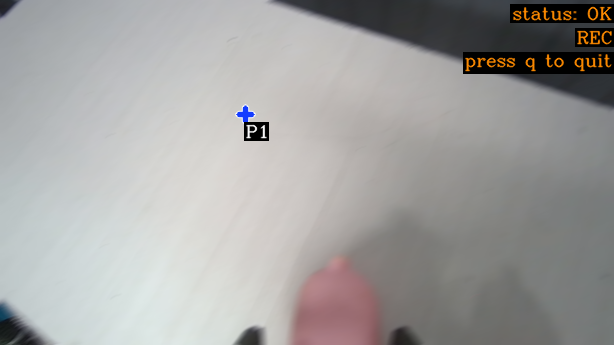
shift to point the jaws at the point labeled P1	Left 41 mm, up 52 mm
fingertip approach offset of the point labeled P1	85 mm
